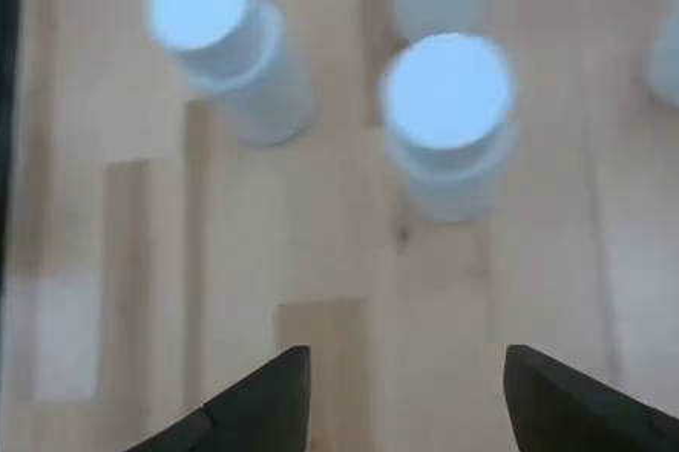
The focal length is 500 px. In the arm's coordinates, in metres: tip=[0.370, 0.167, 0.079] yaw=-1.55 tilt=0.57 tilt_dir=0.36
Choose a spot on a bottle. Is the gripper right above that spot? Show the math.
Bottle: at (223, 36)
Spot straight below the gripper: (435, 363)
Gap right in the image ≈ -0.060 m
Gap up in the image ≈ 0.101 m
Image right, in the arm's axes = (cos(yaw), sin(yaw)) = (cos(-1.55), sin(-1.55)) = (0.021, -1.000)
Image up, in the arm's axes = (-sin(yaw), cos(yaw)) = (1.000, 0.021)
Move = gap right * image right + gap up * image up = -0.060 * (0.021, -1.000) + 0.101 * (1.000, 0.021) = (0.100, 0.062) m
Goal = tip + move = (0.370, 0.167) + (0.100, 0.062) = (0.470, 0.229) m
Length of the move = sqrt(0.100^2 + 0.062^2) = 0.118 m
Lined up (within 0.02 m)? 0.118 >= 0.02, so no
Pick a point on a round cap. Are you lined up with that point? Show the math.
Round cap: at (446, 86)
Spot straight below the gripper: (435, 363)
Gap right in the image ≈ 0.010 m
Gap up in the image ≈ 0.076 m
Image right, in the arm's axes = (cos(yaw), sin(yaw)) = (cos(-1.55), sin(-1.55)) = (0.021, -1.000)
Image up, in the arm's axes = (-sin(yaw), cos(yaw)) = (1.000, 0.021)
Move = gap right * image right + gap up * image up = 0.010 * (0.021, -1.000) + 0.076 * (1.000, 0.021) = (0.076, -0.008) m
Goal = tip + move = (0.370, 0.167) + (0.076, -0.008) = (0.446, 0.159) m
Length of the move = sqrt(0.076^2 + (-0.008)^2) = 0.076 m
Lined up (within 0.02 m)? 0.076 >= 0.02, so no
